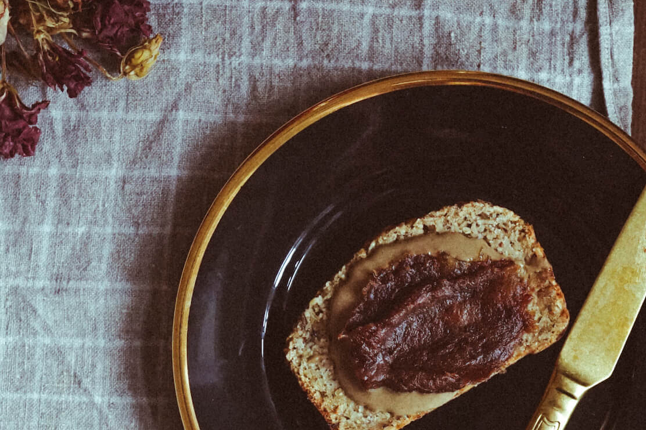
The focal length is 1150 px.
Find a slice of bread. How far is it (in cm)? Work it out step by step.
Position in the image: (442, 220)
Edge pixels: (308, 394), (535, 241)
Size in the image = sqrt((535 - 308)**2 + (394 - 241)**2) = 274 px
True size ~ 9.7 cm
Depth = focal length * true size / size in the image = 1150 * 9.7 / 274 = 40.7 cm
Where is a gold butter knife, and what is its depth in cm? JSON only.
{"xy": [569, 382], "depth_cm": 39.9}
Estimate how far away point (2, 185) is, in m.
0.419
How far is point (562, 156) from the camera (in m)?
0.400
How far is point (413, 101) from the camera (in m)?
0.399
